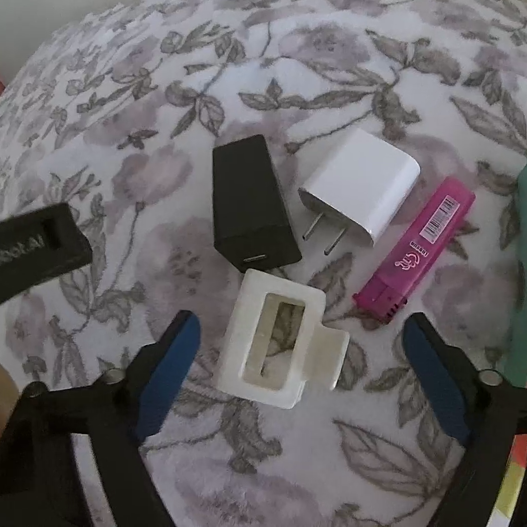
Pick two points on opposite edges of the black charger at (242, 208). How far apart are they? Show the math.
Real size ≈ 2.9 cm
Opposite edges: (213, 218), (282, 196)
Size in the image = √((282 − 213)² + (218 − 196)²) = 72 px
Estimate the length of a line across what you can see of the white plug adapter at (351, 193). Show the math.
Real size ≈ 4.1 cm
Opposite edges: (316, 169), (390, 221)
Size in the image = √((390 − 316)² + (221 − 169)²) = 90 px
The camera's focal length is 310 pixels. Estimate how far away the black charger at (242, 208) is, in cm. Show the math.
Distance from the camera = focal length × real size / size in the image = 310 × 2.9 / 72 = 12.5 cm
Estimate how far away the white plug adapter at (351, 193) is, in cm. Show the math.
Distance from the camera = focal length × real size / size in the image = 310 × 4.1 / 90 = 14.1 cm
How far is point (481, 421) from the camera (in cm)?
5.3
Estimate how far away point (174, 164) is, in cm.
18.8
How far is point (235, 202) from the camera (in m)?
0.122
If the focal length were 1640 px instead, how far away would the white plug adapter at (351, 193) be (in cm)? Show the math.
Distance from the camera = focal length × real size / size in the image = 1640 × 4.1 / 90 = 74.7 cm
